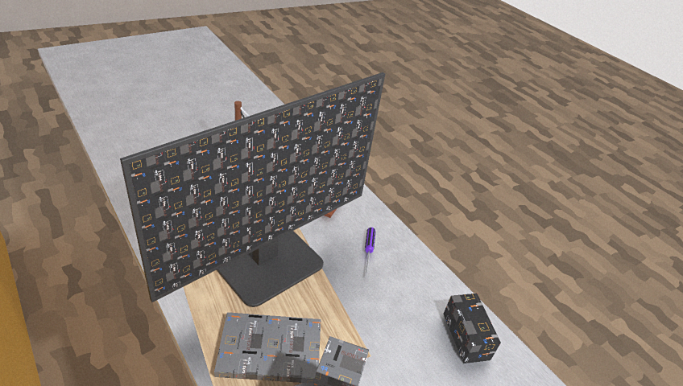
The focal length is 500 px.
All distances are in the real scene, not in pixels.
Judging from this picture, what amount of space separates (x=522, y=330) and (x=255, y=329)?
61.07 inches

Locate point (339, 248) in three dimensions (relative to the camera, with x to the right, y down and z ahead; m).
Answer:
(-0.005, 0.139, 1.258)

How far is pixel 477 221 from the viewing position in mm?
2706

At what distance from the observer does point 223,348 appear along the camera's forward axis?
3.245 feet

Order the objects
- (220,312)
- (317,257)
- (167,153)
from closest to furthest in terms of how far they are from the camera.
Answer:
(167,153), (220,312), (317,257)

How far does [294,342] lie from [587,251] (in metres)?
2.133

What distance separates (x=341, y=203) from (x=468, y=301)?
380 mm

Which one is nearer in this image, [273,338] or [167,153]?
[167,153]

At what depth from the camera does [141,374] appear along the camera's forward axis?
1842 millimetres

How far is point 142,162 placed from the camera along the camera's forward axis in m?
0.774

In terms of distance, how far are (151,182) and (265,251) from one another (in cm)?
40.2

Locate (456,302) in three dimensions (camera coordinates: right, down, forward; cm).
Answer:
(24.9, 23.9, 108.3)

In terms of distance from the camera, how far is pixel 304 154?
1033mm

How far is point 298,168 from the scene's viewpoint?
3.432ft

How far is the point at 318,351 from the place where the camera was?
39.76 inches

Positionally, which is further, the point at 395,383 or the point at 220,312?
the point at 220,312

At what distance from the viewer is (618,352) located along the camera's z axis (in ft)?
7.112

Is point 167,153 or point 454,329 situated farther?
point 454,329

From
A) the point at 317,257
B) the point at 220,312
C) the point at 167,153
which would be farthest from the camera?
the point at 317,257

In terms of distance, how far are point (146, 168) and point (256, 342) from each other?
0.429m

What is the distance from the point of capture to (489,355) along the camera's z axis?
1.048m

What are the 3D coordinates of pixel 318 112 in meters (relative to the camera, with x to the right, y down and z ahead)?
(-0.045, -0.160, 0.987)

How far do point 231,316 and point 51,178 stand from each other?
6.562ft
